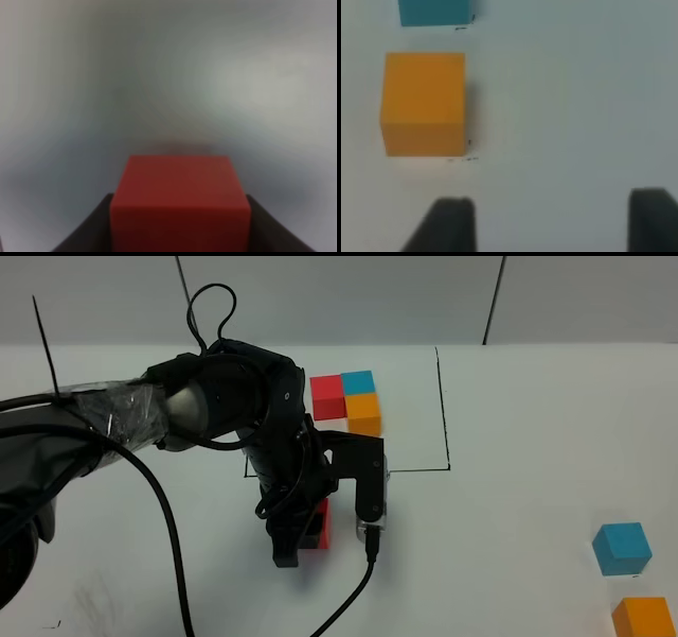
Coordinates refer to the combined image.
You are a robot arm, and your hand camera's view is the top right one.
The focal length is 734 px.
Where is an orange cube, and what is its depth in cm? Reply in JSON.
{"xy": [423, 104], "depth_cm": 36.1}
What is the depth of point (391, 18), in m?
0.44
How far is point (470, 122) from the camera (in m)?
0.40
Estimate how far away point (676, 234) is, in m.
0.10
